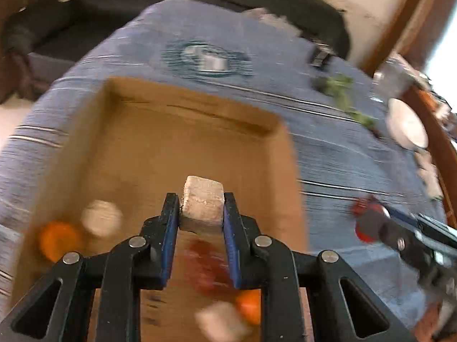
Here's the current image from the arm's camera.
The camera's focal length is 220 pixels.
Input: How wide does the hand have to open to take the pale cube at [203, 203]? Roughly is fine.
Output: 2 centimeters
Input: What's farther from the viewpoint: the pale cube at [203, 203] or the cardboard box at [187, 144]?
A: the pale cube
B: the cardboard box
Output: B
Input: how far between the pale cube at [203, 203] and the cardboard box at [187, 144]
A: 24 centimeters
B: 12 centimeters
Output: B
